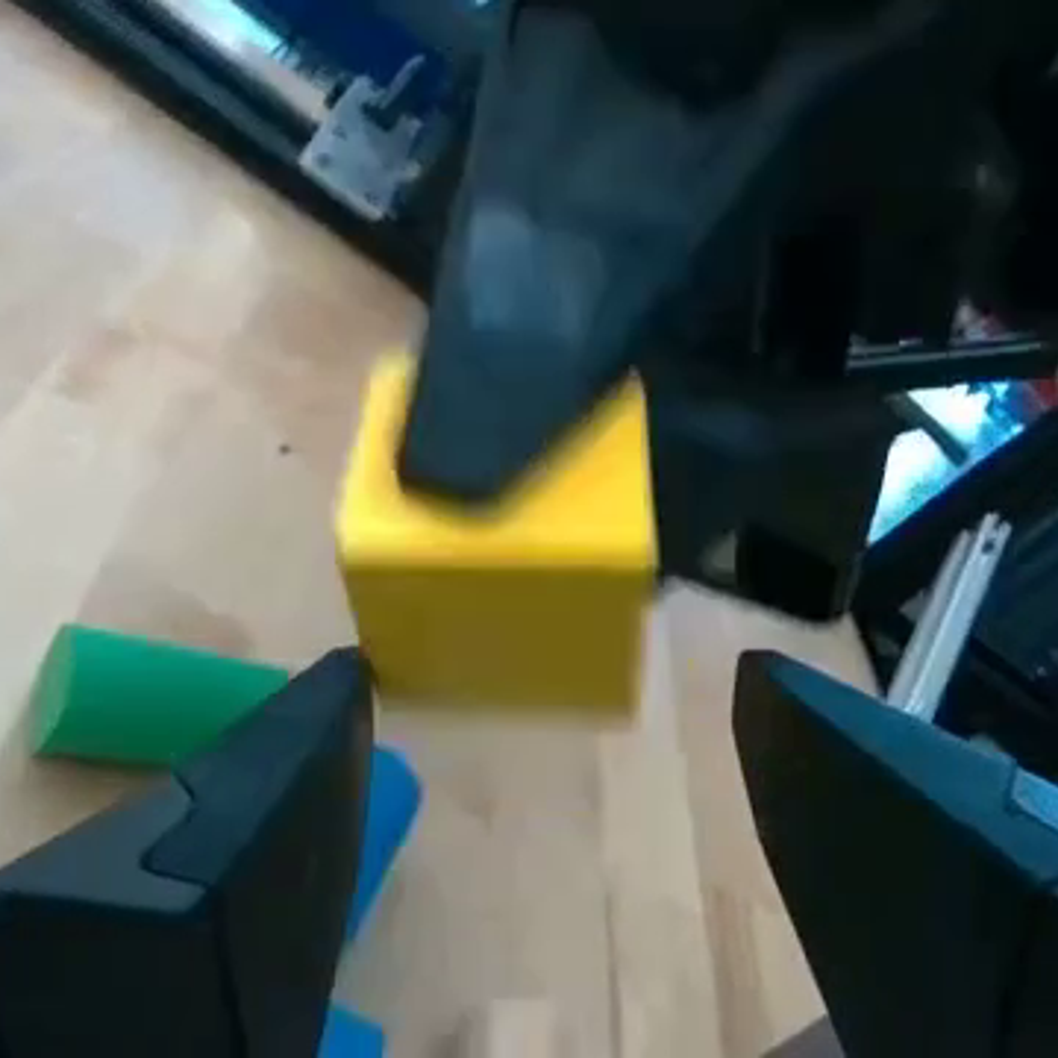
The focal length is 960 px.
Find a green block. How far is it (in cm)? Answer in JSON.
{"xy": [142, 700], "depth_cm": 22.0}
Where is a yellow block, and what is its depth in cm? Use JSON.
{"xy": [501, 592], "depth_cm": 9.1}
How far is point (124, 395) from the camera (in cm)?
32.2
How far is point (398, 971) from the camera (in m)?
0.247
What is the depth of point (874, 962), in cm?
7.5
